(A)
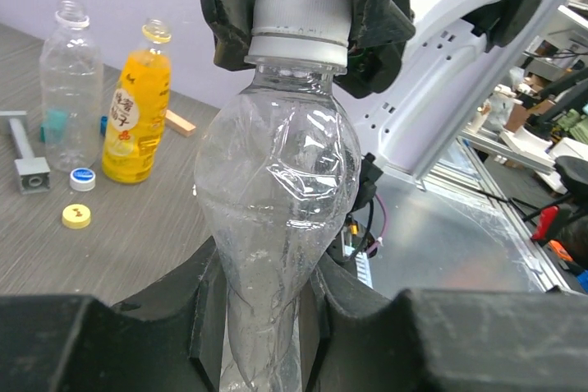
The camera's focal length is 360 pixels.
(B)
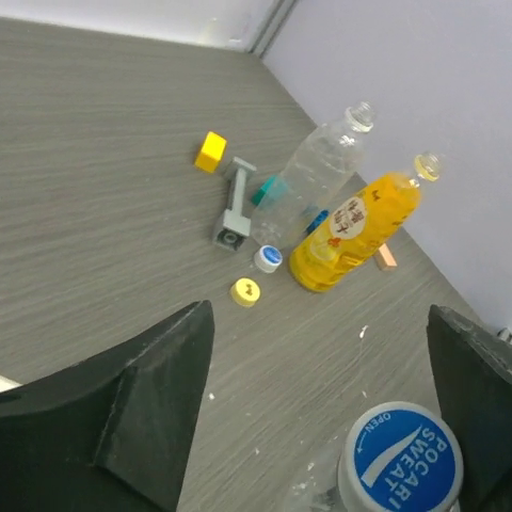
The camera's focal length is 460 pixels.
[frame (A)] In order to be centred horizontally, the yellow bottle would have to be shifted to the right.
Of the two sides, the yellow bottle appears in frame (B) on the right.
